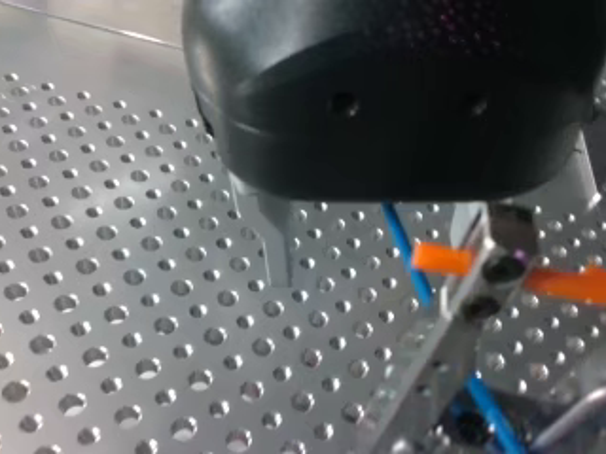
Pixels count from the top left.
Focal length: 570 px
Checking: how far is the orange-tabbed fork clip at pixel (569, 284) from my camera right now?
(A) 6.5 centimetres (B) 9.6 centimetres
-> (A)
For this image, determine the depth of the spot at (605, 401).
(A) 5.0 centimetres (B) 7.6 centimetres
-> (B)
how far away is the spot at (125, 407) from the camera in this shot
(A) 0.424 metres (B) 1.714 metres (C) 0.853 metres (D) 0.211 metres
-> (D)
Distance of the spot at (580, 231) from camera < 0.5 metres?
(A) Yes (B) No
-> (A)
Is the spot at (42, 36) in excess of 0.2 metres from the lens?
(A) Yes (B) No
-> (A)
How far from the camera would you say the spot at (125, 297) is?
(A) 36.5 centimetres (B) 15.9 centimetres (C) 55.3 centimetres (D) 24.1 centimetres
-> (D)
